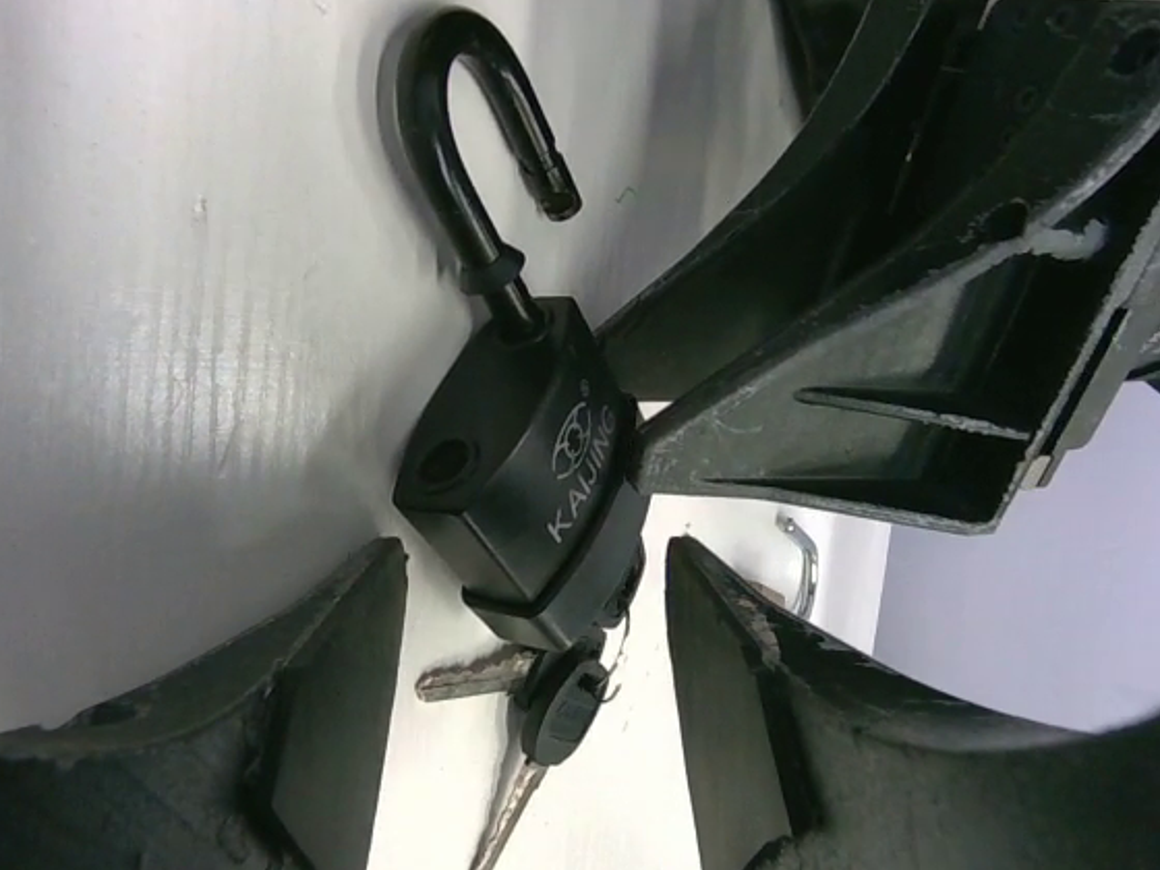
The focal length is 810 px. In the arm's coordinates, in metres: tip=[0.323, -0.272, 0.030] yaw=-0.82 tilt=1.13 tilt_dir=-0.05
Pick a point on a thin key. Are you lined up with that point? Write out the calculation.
Thin key: pixel (496, 674)
Spot straight below the gripper: (529, 554)
Gap right in the image ≈ 0.019 m (measured in the arm's xy plane; from this camera angle, the point appears left of the landing spot)
Gap up in the image ≈ -0.038 m
Image right, in the arm's axes = (cos(yaw), sin(yaw)) = (cos(-0.82), sin(-0.82)) = (0.682, -0.731)
Image up, in the arm's axes = (-sin(yaw), cos(yaw)) = (0.731, 0.682)
Move = gap right · image right + gap up · image up = 0.019 · (0.682, -0.731) + (-0.038) · (0.731, 0.682) = (-0.015, -0.040) m
Target = tip + move = (0.323, -0.272) + (-0.015, -0.040) = (0.308, -0.312) m
Length of the move = √((-0.015)² + (-0.040)²) = 0.043 m
Lined up (within 0.02 m)? 0.043 ≥ 0.02, so no
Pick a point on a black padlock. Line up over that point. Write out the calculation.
Black padlock: pixel (514, 483)
Spot straight below the gripper: (529, 554)
Gap right in the image ≈ -0.007 m
Gap up in the image ≈ 0.015 m
Image right, in the arm's axes = (cos(yaw), sin(yaw)) = (cos(-0.82), sin(-0.82)) = (0.682, -0.731)
Image up, in the arm's axes = (-sin(yaw), cos(yaw)) = (0.731, 0.682)
Move = gap right · image right + gap up · image up = -0.007 · (0.682, -0.731) + 0.015 · (0.731, 0.682) = (0.006, 0.015) m
Target = tip + move = (0.323, -0.272) + (0.006, 0.015) = (0.329, -0.257) m
Length of the move = √(0.006² + 0.015²) = 0.016 m
Lined up before moving (within 0.02 m)? 0.016 < 0.02, so yes
